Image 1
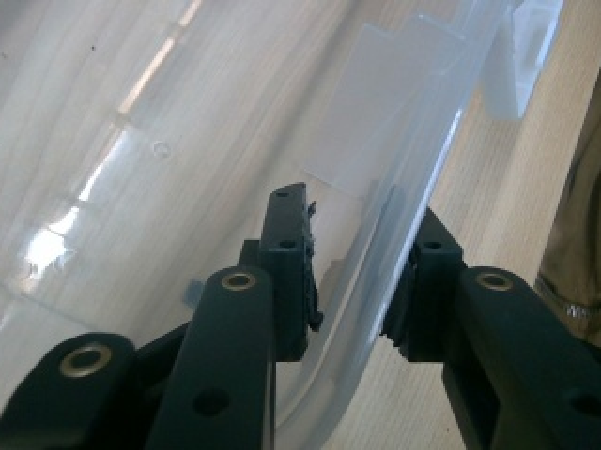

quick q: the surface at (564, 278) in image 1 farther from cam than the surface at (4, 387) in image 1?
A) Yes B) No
A
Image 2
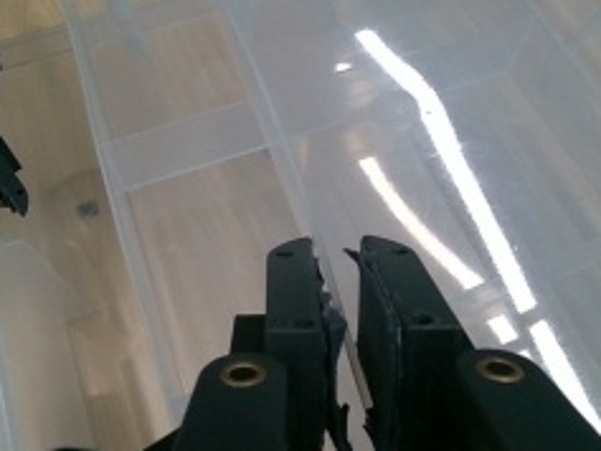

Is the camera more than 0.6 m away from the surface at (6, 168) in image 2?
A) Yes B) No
B
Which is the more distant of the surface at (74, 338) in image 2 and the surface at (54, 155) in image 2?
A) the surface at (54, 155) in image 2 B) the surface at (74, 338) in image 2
A
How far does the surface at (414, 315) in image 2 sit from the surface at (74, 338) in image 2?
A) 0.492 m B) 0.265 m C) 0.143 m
B
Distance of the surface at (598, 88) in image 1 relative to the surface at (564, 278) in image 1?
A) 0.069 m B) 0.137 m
B
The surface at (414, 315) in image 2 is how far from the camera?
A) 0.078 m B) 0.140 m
A
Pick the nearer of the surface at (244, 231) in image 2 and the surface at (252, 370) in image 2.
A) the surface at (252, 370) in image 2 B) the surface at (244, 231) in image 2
A
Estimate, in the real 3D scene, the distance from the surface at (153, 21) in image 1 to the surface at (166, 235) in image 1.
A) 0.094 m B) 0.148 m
A
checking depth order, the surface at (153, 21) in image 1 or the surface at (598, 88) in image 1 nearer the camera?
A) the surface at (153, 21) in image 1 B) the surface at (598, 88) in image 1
A
